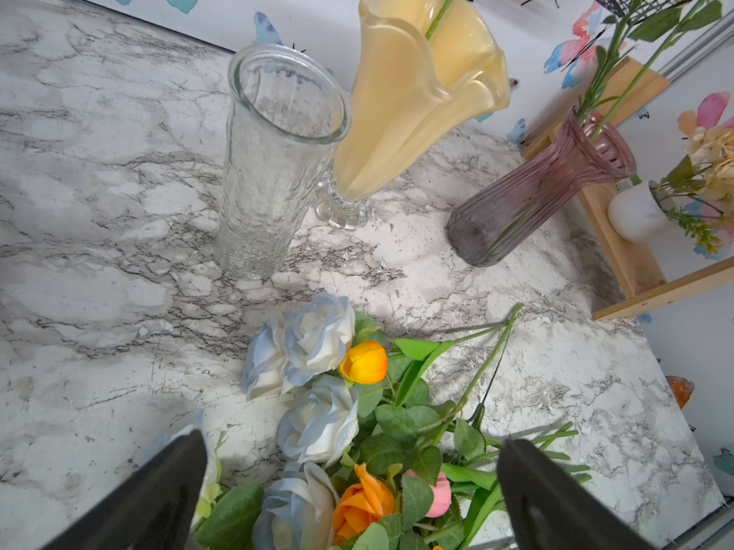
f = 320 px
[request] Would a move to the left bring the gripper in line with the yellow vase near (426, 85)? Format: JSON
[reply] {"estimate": false}
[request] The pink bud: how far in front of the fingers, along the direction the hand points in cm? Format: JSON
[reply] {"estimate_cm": 8.5}
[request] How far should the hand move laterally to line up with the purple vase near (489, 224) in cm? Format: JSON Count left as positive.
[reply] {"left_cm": -18.5}
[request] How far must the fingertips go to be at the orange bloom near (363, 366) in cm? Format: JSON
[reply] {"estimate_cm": 15.4}
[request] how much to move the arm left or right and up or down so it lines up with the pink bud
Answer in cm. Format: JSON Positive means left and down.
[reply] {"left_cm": -7.1, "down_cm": 16.2}
